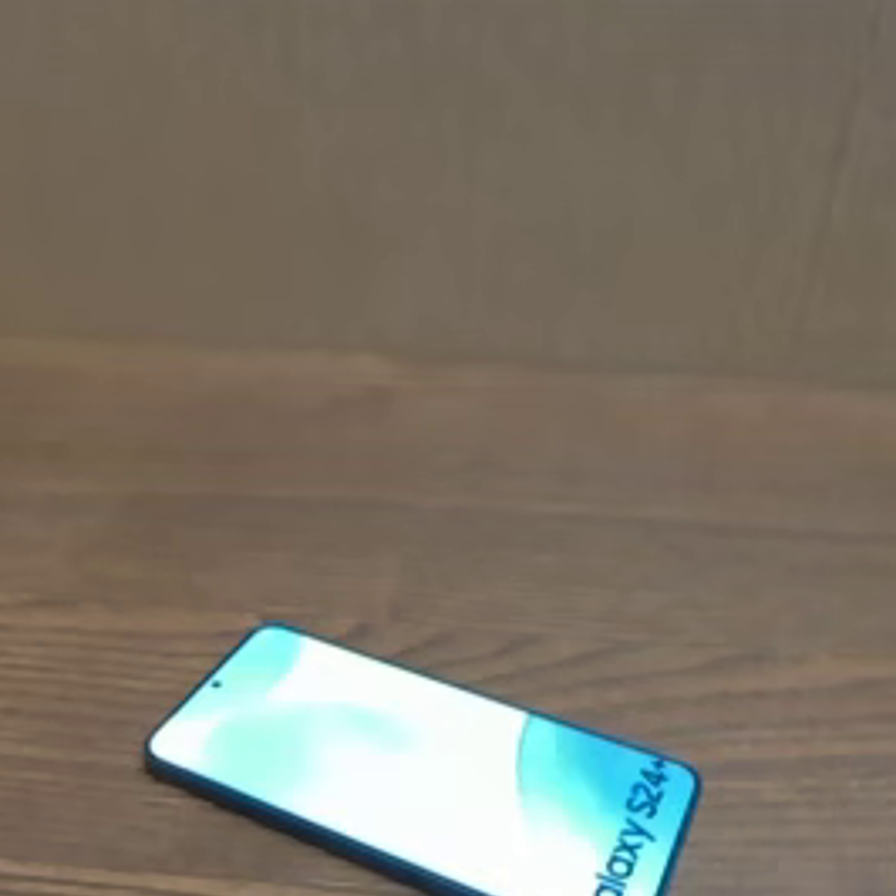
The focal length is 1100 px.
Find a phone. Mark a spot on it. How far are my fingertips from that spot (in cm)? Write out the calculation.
Where the fingertips would meet: pixel (393, 887), depth ~ 9.5 cm
Phone: pixel (493, 803), depth ~ 31.7 cm
Forward = object depth - fingertip depth = 31.7 - 9.5 = 22.2 cm
Right of the fingertips ~ 2.7 cm
Down from the fingertips ~ 5.4 cm
Distance = sqrt(forward**2 + right**2 + down**2) = sqrt(22.2**2 + 2.7**2 + 5.4**2) = 23.0 cm
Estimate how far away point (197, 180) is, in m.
0.577
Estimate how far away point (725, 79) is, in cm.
53.3
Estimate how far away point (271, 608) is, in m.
0.411
